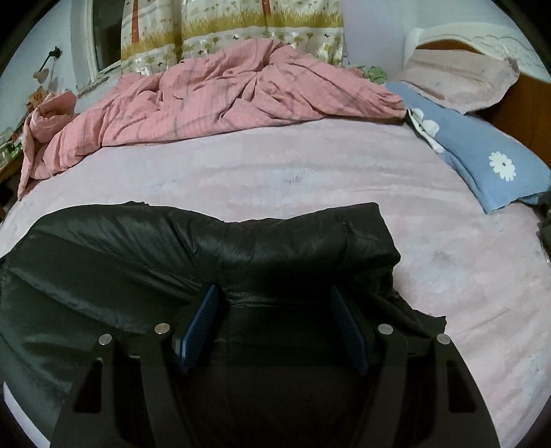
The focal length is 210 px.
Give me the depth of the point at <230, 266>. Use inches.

Approximately 4.5 inches.

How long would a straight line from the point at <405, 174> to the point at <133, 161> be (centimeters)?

Approximately 48.6 centimeters.

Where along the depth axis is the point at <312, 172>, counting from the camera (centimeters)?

Approximately 25.4 centimeters.

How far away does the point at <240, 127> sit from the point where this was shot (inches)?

Approximately 14.0 inches.

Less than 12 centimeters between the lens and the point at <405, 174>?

Nope.

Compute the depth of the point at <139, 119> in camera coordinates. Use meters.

Approximately 0.386 meters.

